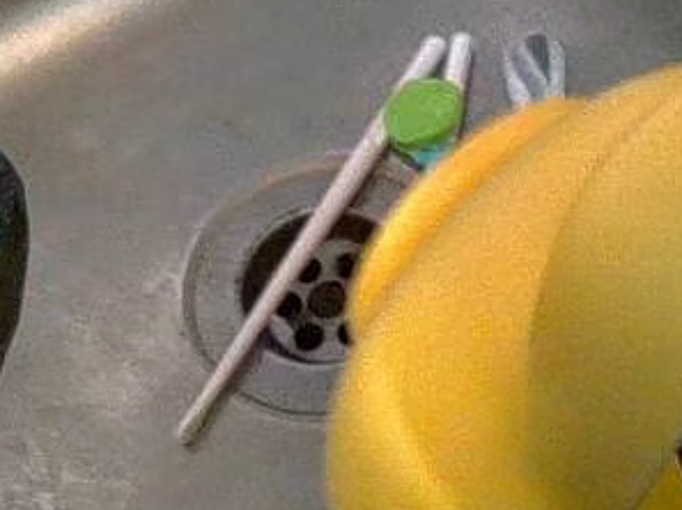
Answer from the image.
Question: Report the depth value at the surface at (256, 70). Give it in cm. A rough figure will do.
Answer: 30 cm

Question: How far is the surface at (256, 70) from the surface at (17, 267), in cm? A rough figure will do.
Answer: 22 cm

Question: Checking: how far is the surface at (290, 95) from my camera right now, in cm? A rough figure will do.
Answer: 30 cm

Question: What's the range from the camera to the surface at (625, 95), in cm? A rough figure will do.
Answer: 10 cm

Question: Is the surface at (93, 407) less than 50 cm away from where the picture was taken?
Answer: yes

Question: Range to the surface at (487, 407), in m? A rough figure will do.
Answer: 0.08 m

